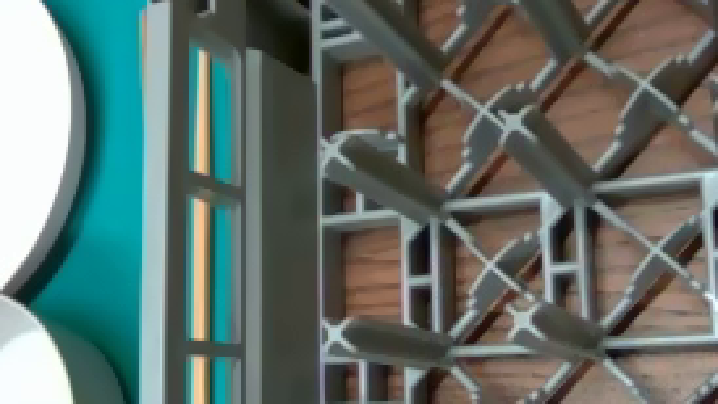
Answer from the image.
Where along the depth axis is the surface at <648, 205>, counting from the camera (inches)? 11.4 in
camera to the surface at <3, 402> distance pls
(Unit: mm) 393 mm
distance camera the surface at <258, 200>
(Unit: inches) 11.7 in
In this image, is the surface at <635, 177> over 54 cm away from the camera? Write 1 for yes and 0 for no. 0
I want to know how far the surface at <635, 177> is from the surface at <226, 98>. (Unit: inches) 5.8 in
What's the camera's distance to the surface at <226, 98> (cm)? 31.7 cm
